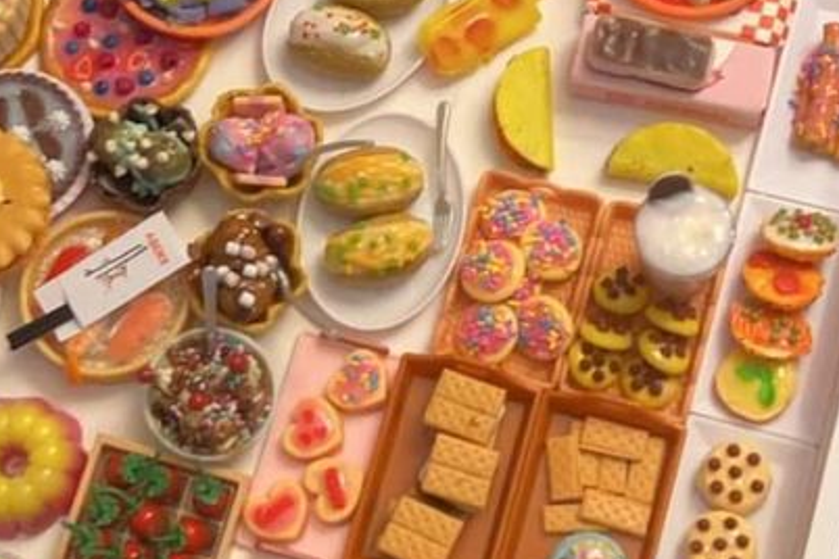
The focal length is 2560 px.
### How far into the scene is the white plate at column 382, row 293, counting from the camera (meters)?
0.616 meters

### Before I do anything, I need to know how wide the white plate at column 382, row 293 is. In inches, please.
2.1 inches

